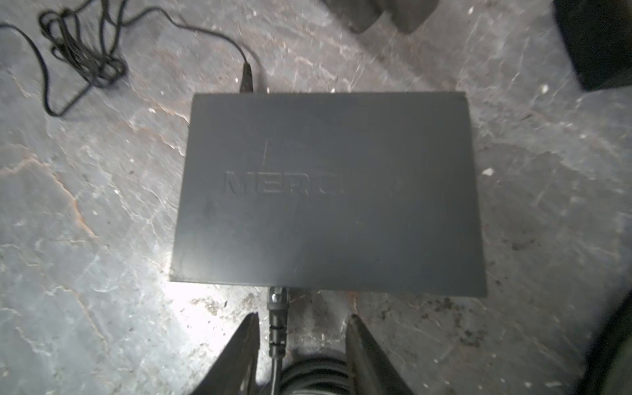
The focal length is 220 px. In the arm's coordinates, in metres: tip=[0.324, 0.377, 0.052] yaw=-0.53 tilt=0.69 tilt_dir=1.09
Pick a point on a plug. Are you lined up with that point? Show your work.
Plug: at (277, 297)
Where the gripper would land if lowered vertically: (303, 303)
Error right in the picture ≈ -0.013 m
Error up in the picture ≈ 0.008 m
Picture right, in the arm's axes = (cos(yaw), sin(yaw)) = (cos(-0.53), sin(-0.53)) = (0.863, -0.506)
Picture up, in the arm's axes = (-sin(yaw), cos(yaw)) = (0.506, 0.863)
Move = error right * picture right + error up * picture up = -0.013 * (0.863, -0.506) + 0.008 * (0.506, 0.863) = (-0.007, 0.013) m
Target = tip + move = (0.324, 0.377) + (-0.007, 0.013) = (0.317, 0.390) m
Distance to move = sqrt((-0.007)^2 + 0.013^2) = 0.015 m
Lined up (within 0.02 m)? 0.015 < 0.02, so yes
